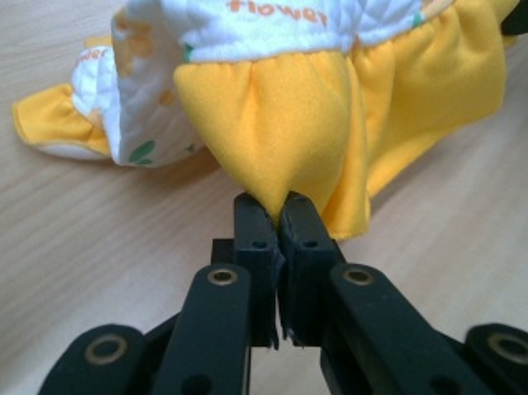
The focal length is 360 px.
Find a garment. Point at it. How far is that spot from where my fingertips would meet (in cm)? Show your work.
Where the fingertips would meet: at (263, 223), depth: about 11.4 cm
Garment: at (319, 87), depth: about 9.7 cm
Forward = object depth - fingertip depth = 9.7 - 11.4 = -1.7 cm
Right of the fingertips: about 1.4 cm
Down from the fingertips: about -3.8 cm
Distance = sqrt(forward^2 + right^2 + down^2) = sqrt((-1.7)^2 + 1.4^2 + (-3.8)^2) = 4.4 cm
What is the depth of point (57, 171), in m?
0.192
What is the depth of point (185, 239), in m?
0.179
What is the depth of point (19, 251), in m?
0.167
